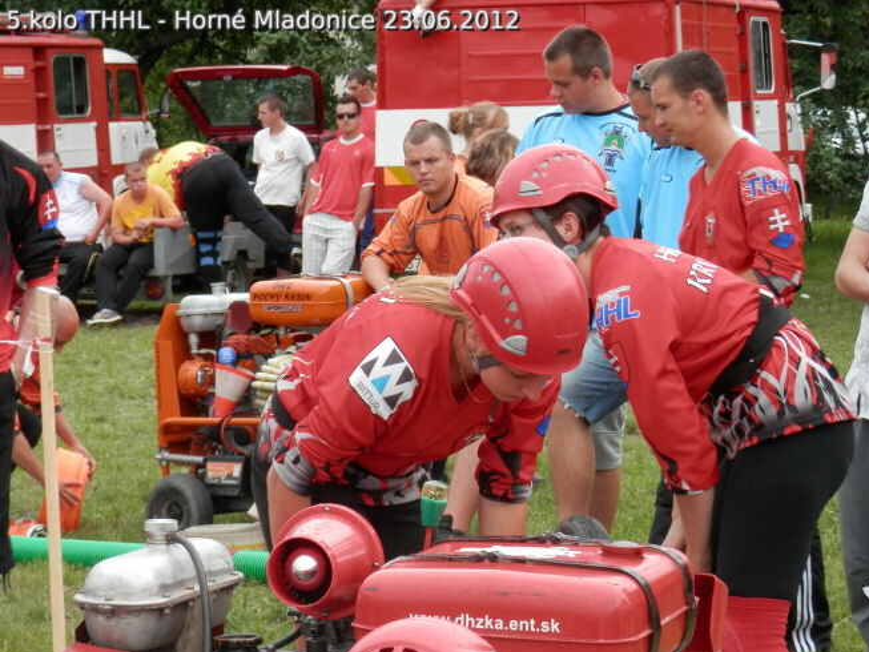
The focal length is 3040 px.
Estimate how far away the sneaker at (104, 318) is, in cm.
2100.0
